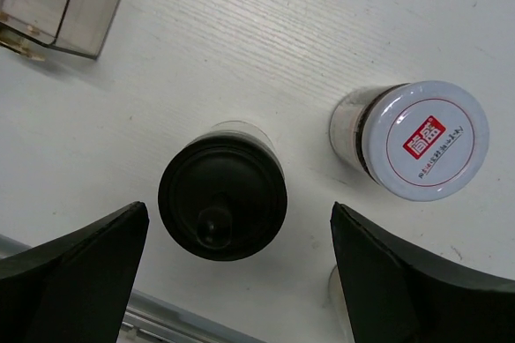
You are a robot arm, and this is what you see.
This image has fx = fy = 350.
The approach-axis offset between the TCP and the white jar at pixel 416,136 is 1.6 inches.
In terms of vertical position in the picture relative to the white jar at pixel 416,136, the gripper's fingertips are further down.
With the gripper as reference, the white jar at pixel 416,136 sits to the right.
